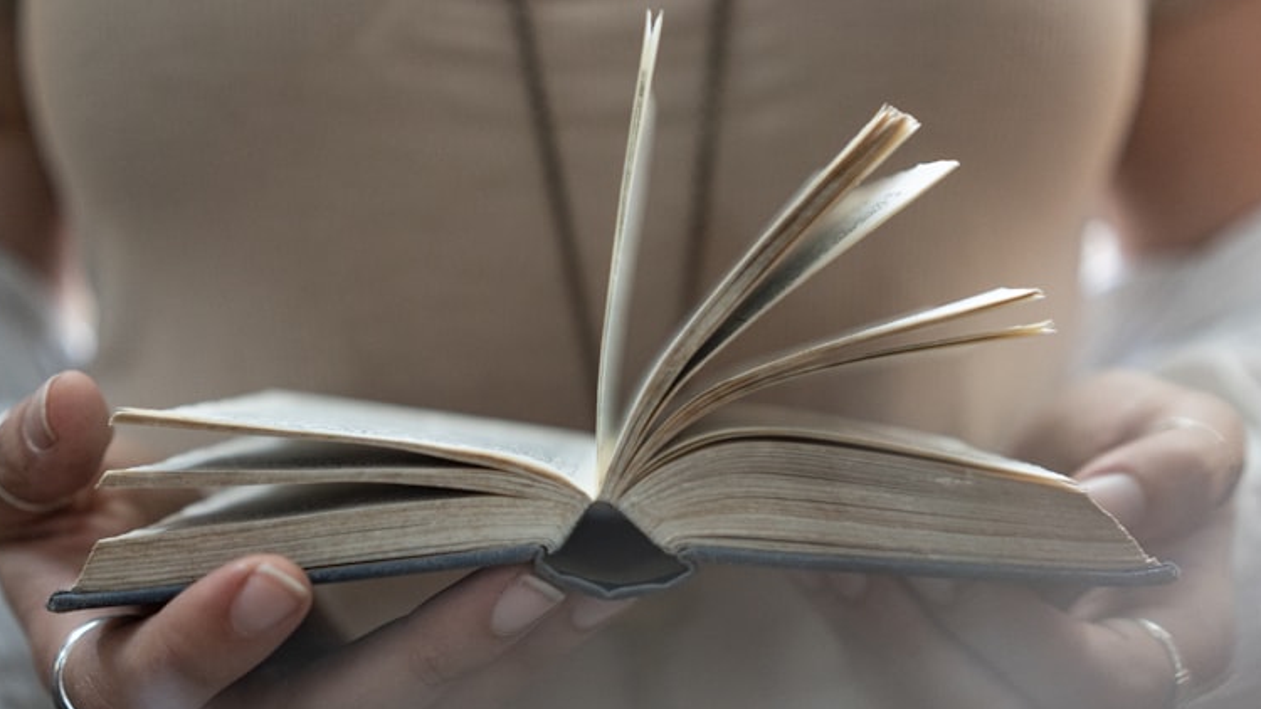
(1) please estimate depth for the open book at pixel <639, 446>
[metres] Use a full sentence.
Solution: From the viewpoint of this photo, the open book at pixel <639, 446> is 0.299 m away.
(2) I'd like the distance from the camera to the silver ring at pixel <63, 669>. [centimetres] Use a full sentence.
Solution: The silver ring at pixel <63, 669> has a depth from the camera of 32.4 cm.
